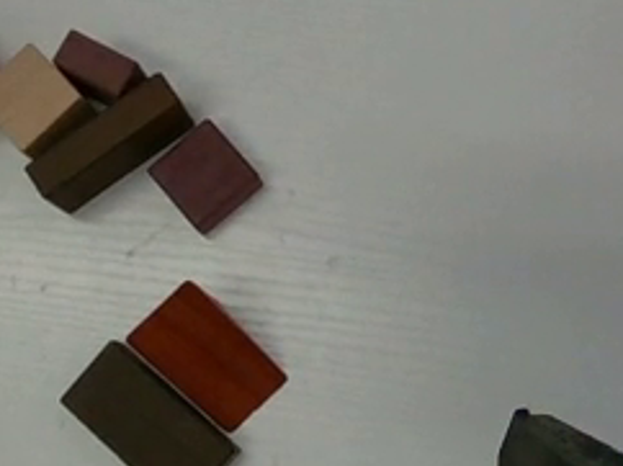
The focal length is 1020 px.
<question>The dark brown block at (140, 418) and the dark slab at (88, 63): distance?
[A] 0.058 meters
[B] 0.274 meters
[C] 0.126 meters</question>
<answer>C</answer>
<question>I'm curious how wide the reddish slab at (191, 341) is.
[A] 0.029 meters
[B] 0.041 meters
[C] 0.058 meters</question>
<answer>A</answer>
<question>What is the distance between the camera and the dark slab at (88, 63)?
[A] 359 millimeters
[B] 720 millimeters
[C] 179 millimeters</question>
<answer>A</answer>
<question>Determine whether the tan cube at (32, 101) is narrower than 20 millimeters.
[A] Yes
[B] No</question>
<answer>B</answer>
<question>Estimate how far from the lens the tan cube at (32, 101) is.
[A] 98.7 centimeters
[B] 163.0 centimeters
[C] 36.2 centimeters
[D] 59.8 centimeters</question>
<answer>C</answer>
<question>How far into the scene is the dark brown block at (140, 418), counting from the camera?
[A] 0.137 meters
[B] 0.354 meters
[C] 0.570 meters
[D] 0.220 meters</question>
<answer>B</answer>
